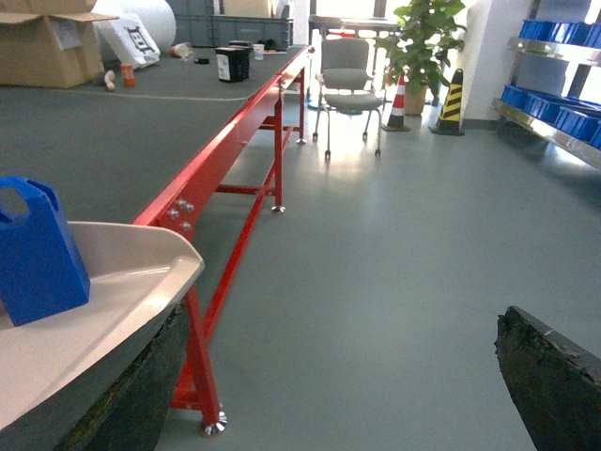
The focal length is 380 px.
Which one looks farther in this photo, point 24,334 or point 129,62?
point 129,62

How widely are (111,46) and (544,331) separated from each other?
2.206 metres

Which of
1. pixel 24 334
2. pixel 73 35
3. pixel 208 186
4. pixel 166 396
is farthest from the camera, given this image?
pixel 73 35

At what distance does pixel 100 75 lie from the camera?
60.39 inches

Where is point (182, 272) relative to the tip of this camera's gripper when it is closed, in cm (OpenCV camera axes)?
(-10.5, 0.8, 18.3)

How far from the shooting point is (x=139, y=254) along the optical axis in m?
0.298

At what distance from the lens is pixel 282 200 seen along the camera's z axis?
94.13 inches

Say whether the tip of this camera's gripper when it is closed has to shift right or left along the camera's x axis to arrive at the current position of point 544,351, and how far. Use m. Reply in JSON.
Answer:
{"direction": "right", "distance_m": 0.042}

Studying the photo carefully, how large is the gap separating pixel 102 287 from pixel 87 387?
249 millimetres

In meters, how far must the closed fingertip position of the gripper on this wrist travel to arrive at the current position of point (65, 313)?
0.247

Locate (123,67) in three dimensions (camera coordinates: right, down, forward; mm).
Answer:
(-749, -667, 1503)

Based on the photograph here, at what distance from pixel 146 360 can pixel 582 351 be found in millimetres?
91

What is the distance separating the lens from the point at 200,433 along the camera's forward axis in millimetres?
1151

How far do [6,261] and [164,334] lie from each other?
23.0cm

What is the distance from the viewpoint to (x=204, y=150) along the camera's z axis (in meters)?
0.891

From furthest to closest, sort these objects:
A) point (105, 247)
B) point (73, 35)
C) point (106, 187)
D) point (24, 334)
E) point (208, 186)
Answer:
point (73, 35), point (208, 186), point (106, 187), point (105, 247), point (24, 334)

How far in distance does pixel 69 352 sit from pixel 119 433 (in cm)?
20.1

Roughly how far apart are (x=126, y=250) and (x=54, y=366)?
0.101m

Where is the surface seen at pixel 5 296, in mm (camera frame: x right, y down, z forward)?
(-203, 43, 248)

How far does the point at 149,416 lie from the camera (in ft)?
0.260

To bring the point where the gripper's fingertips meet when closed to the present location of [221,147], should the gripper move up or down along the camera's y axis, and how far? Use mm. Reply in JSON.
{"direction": "up", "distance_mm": 240}

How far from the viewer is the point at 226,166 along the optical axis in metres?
0.997

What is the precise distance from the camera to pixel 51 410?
0.063 m

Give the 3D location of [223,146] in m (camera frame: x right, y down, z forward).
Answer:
(-0.220, -0.224, 0.972)

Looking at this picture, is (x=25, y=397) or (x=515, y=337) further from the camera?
(x=25, y=397)

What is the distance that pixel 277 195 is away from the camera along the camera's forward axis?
2378mm

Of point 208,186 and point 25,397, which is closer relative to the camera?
point 25,397
